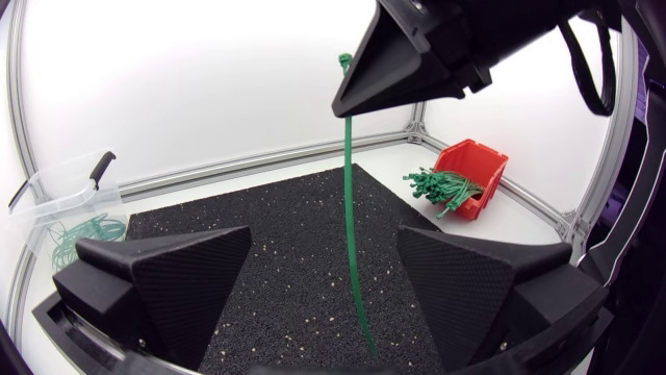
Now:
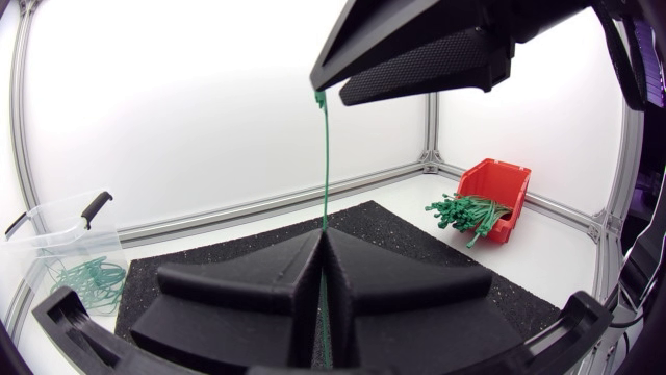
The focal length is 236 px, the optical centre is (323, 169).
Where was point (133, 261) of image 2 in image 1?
[132, 216]
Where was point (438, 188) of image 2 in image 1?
[419, 158]
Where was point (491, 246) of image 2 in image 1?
[460, 220]
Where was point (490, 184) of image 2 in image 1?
[468, 164]
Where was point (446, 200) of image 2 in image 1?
[423, 173]
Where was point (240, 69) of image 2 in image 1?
[242, 33]
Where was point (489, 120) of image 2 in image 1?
[476, 103]
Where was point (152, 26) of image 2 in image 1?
out of view
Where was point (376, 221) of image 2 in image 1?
[357, 183]
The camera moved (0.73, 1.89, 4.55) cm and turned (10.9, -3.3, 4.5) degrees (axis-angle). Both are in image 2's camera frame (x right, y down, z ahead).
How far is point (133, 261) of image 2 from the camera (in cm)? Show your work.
Same point in image 1: (132, 216)
Lens distortion: too large to triangulate
Depth ≈ 34.6 cm
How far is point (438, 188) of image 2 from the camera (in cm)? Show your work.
Same point in image 1: (419, 158)
Lens distortion: too large to triangulate
Depth ≈ 68.9 cm
